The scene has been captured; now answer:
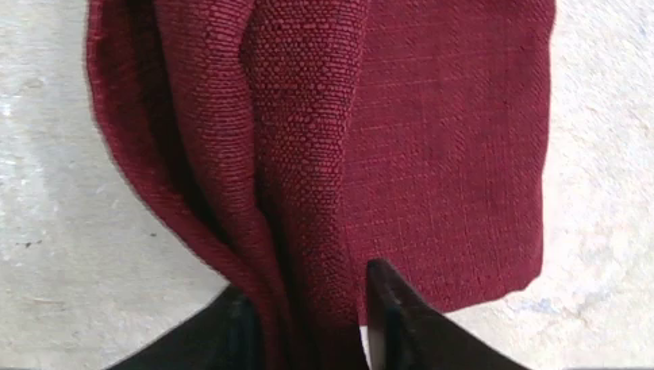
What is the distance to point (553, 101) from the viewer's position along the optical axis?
18.7 centimetres

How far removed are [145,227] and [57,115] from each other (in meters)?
0.038

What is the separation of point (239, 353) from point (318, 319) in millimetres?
38

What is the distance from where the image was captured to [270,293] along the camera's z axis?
12.2cm

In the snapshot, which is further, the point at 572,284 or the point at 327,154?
the point at 572,284

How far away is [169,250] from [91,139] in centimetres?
3.9

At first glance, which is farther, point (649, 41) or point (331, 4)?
point (649, 41)

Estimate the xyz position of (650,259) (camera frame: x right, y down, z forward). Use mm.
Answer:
(125, 29, 225)

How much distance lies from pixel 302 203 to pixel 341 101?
0.022 m

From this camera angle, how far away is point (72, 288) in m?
0.168

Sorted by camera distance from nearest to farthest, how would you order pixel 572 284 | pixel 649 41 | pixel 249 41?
1. pixel 249 41
2. pixel 649 41
3. pixel 572 284

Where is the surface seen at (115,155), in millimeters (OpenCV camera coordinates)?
(-42, -6, 116)

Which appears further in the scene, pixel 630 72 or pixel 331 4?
pixel 630 72

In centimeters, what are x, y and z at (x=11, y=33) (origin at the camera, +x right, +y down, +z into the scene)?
(-7.5, -3.6, 14.0)

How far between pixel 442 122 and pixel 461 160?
1.3 centimetres

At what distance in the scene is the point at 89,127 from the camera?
0.152 metres

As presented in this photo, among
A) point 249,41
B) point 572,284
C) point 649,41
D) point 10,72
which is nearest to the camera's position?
point 249,41

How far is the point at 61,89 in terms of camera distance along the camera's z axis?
14.7 centimetres

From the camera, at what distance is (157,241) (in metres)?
0.169

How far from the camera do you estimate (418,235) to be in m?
0.164

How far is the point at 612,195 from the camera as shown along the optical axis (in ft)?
0.682

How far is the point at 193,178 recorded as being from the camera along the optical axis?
0.118 meters

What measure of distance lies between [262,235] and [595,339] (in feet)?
0.571
